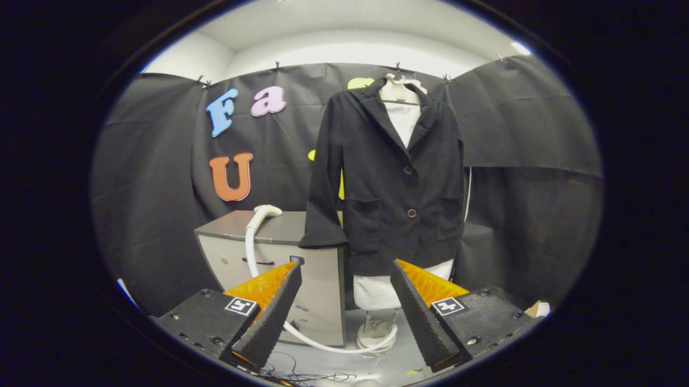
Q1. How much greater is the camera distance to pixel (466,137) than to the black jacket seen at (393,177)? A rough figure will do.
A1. 39 centimeters.

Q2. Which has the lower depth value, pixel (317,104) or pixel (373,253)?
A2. Pixel (373,253).

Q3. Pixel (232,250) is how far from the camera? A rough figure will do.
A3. 42 centimeters.

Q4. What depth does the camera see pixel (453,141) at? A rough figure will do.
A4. 44 centimeters.

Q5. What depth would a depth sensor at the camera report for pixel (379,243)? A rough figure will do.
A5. 42 centimeters.

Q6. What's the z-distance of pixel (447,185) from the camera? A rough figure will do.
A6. 44 centimeters.

